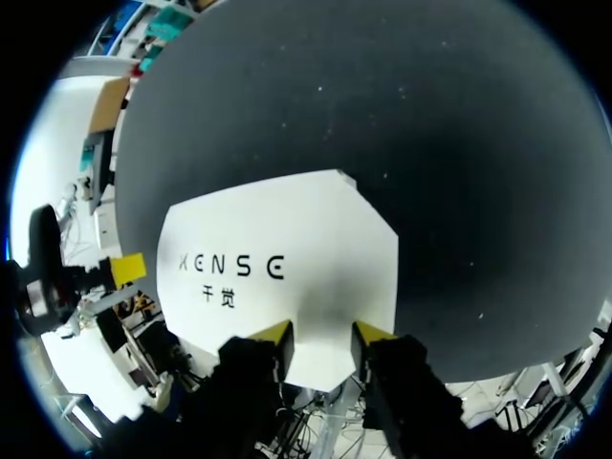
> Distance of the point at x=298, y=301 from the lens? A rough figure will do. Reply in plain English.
0.11m from the camera.
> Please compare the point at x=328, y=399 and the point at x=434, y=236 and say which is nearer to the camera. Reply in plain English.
The closer one is the point at x=434, y=236.
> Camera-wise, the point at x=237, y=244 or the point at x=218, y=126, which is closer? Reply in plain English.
It looks like the point at x=237, y=244 is nearer.
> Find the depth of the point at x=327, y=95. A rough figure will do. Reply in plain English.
Roughly 0.14m.
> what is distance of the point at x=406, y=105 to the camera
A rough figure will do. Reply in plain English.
It's 0.12m away.
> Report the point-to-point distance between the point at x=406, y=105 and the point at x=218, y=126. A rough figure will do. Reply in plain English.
Roughly 0.20m in a straight line.
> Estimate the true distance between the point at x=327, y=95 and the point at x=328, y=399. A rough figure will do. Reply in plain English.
Just about 1.24m.
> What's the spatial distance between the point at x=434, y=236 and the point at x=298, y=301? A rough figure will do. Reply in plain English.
They're about 0.11m apart.
